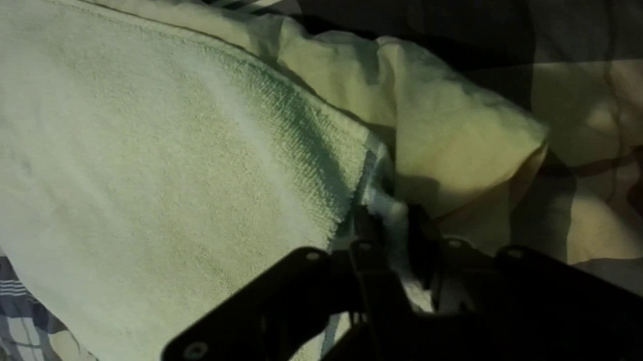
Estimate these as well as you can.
> please estimate depth for the towel at (151,176)
Measure in centimeters. A rough figure will do. Use a full sentence.
The distance from the camera to the towel at (151,176) comes out to 26 cm.
> Could you check which is nearer to the camera, pixel (441,76) or pixel (605,32)? Use a full sentence.
Weighing pixel (441,76) against pixel (605,32) for camera distance, the nearer is pixel (441,76).
> How far does the camera sit from pixel (160,152)? Measure in centimeters. A rough figure will do. Use a full sentence.
Seen from the camera, pixel (160,152) lies at a depth of 25 cm.
